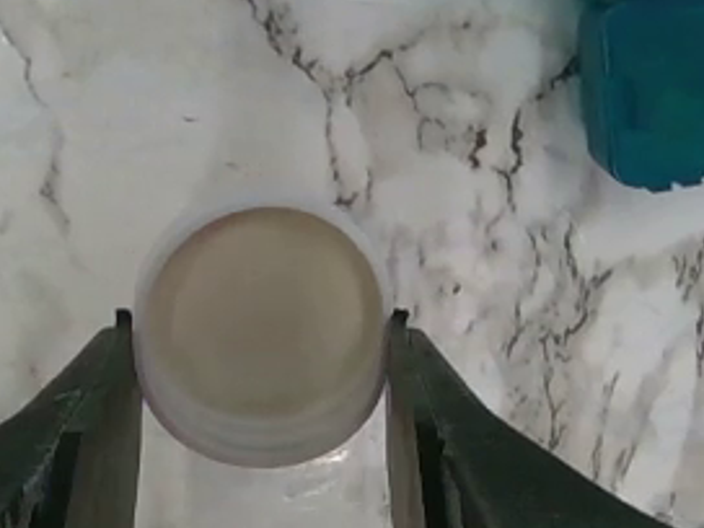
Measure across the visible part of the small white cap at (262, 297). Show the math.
Real size ≈ 4.4 cm
Edges: (262, 200), (262, 467)
Size in the image = 467 - 200 = 267 px
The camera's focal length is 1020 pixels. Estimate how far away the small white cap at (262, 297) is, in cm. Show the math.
Distance = focal length · real size / size in the image = 1020 · 4.4 / 267 = 16.8 cm
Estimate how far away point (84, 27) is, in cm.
16.3
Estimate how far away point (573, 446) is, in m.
0.189
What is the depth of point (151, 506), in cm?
18.8
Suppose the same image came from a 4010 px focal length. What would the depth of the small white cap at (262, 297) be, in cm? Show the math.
Distance = focal length · real size / size in the image = 4010 · 4.4 / 267 = 66.1 cm
